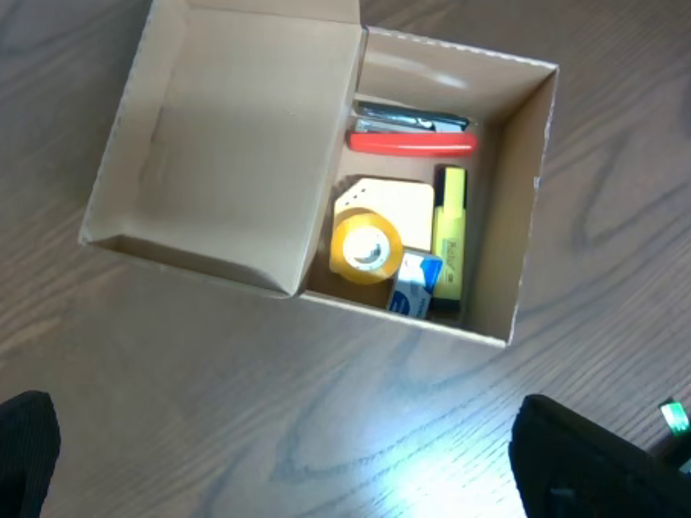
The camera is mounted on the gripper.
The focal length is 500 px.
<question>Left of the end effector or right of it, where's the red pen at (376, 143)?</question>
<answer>Right.</answer>
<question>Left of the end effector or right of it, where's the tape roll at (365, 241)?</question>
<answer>Right.</answer>
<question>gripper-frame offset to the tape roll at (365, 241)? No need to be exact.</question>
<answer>7 centimetres to the right; 10 centimetres down; 28 centimetres forward.</answer>
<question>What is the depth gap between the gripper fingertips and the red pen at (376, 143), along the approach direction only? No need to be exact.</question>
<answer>Around 34 centimetres.</answer>
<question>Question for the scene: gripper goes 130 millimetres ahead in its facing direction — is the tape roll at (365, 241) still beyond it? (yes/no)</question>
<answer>Yes.</answer>
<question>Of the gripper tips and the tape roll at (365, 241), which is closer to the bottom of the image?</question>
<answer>The gripper tips.</answer>
